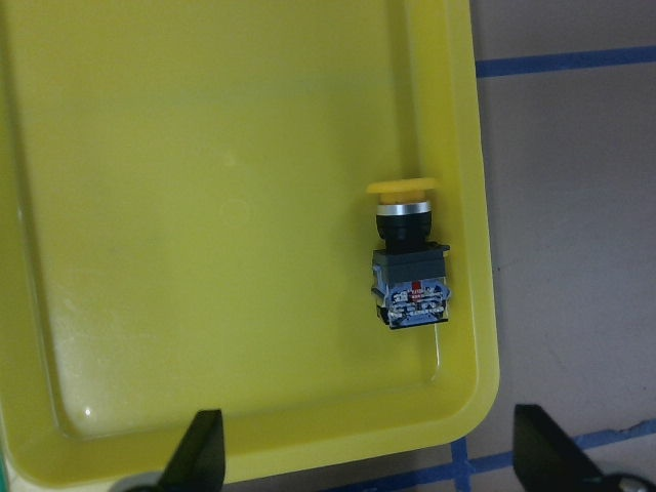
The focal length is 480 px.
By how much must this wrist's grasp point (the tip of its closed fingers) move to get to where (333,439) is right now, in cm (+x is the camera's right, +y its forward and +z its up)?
(-1.0, 8.8, -4.3)

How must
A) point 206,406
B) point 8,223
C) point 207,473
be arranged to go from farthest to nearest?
point 206,406 → point 8,223 → point 207,473

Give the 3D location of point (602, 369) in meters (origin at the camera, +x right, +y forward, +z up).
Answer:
(0.171, 0.299, -0.078)

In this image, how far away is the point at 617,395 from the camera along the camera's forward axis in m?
0.302

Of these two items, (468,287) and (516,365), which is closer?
(468,287)

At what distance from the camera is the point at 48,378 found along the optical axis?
0.824ft

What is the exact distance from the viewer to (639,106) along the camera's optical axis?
0.953 ft

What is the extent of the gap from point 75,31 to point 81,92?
0.031m

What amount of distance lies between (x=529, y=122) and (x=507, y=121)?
14 millimetres

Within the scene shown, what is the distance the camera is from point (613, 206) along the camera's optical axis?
29.2 cm

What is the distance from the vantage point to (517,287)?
0.941 ft

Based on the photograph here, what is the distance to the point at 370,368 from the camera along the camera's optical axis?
0.906 ft

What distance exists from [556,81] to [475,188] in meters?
0.095

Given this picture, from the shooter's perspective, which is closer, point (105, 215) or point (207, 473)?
point (207, 473)

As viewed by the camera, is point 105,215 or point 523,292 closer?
point 105,215

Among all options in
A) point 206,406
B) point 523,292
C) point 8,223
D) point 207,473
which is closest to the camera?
point 207,473

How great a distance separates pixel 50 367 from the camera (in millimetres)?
251

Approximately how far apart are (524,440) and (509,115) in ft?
0.657

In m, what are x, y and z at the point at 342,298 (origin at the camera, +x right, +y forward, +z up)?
(0.007, 0.271, -0.030)

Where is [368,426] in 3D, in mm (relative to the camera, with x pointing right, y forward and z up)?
(21, 255, -97)

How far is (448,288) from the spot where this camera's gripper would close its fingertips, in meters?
0.109

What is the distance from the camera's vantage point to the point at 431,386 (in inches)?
10.96

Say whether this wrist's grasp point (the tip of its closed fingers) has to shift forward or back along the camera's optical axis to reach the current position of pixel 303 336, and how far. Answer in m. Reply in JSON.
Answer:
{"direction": "forward", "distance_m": 0.109}

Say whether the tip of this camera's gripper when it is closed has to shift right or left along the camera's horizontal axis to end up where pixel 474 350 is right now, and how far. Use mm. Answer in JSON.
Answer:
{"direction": "right", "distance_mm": 66}

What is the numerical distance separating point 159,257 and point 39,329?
0.071 m

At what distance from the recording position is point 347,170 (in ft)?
0.876

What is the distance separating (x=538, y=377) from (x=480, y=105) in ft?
0.554
